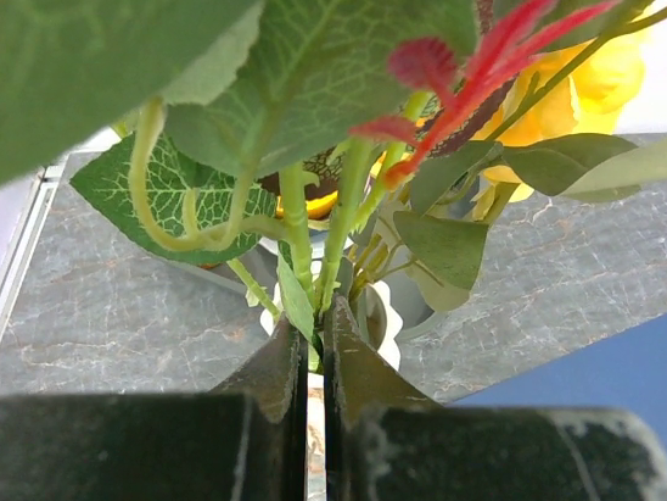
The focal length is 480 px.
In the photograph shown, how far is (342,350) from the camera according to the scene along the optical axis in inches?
4.04

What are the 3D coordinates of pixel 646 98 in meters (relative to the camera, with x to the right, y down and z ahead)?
(0.396, -0.192, 0.604)

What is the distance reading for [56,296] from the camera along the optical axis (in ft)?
1.745

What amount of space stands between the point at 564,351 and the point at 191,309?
1.268ft

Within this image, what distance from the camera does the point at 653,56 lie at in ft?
1.820

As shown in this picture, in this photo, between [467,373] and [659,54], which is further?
[659,54]

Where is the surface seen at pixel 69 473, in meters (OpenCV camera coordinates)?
(-0.017, 0.015, 0.031)

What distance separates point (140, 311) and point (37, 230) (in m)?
0.196

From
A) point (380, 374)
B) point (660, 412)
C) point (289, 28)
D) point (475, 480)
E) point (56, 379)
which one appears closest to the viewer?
point (475, 480)

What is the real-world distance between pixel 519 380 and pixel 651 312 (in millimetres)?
162

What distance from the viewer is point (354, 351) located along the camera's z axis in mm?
102

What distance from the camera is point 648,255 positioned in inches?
20.64

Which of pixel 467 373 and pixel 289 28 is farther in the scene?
pixel 467 373

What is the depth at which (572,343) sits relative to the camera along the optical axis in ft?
1.567

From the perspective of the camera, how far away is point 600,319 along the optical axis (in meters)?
0.488

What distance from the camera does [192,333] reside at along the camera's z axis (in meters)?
0.501

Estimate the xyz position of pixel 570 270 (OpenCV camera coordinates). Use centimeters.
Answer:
(25.7, 2.1, 52.0)

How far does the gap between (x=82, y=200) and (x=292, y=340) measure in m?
0.589

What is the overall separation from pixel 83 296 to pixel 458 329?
1.355ft

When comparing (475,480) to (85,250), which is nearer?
(475,480)

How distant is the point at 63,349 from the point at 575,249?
0.567 meters

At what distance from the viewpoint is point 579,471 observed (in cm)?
3.1

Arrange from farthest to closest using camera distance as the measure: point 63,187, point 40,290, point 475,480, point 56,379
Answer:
point 63,187 → point 40,290 → point 56,379 → point 475,480
